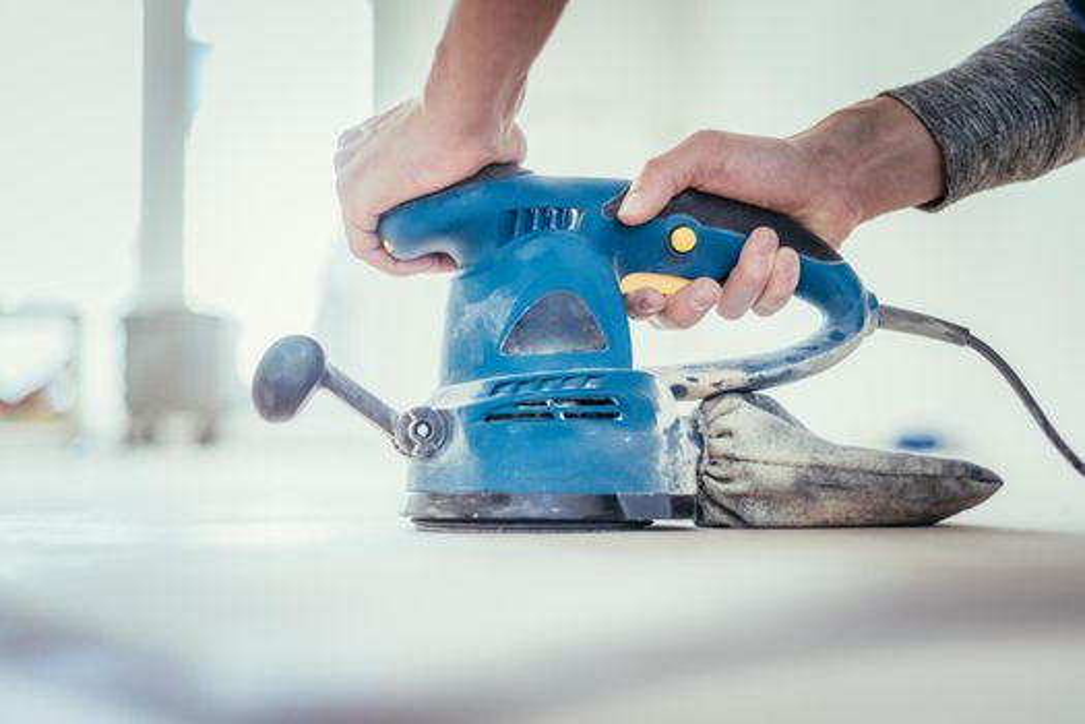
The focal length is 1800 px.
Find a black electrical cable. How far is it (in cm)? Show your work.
Pixel: (988, 354)
Edge pixels: (883, 305), (1083, 462)
Apparent size = √((1083 − 883)² + (462 − 305)²) = 254 px
True size ≈ 15.2 cm
Distance from the camera = focal length × true size ÷ apparent size = 1800 × 15.2 ÷ 254 = 107.7 cm
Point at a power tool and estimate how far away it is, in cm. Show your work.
Pixel: (575, 352)
Edge pixels: (265, 414), (959, 327)
Apparent size = √((959 − 265)² + (414 − 327)²) = 699 px
True size ≈ 35.6 cm
Distance from the camera = focal length × true size ÷ apparent size = 1800 × 35.6 ÷ 699 = 91.7 cm
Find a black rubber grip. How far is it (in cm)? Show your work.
Pixel: (740, 220)
Edge pixels: (610, 199), (840, 255)
Apparent size = √((840 − 610)² + (255 − 199)²) = 237 px
True size ≈ 12.8 cm
Distance from the camera = focal length × true size ÷ apparent size = 1800 × 12.8 ÷ 237 = 97.2 cm
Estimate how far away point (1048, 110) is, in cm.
105.1
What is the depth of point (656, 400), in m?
0.90
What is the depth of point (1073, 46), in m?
1.05
